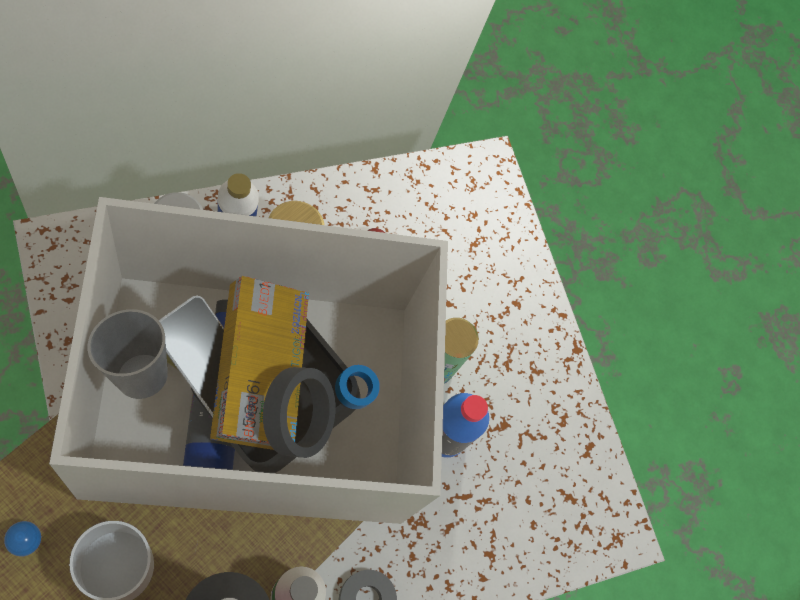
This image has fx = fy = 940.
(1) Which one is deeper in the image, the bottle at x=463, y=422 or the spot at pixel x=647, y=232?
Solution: the spot at pixel x=647, y=232
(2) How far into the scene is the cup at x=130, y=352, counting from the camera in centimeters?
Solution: roughly 107.0 cm
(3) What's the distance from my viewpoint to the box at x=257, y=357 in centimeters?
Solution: roughly 105.0 cm
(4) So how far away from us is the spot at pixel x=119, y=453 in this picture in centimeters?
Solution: roughly 115.9 cm
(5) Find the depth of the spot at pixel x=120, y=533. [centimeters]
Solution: roughly 112.5 cm
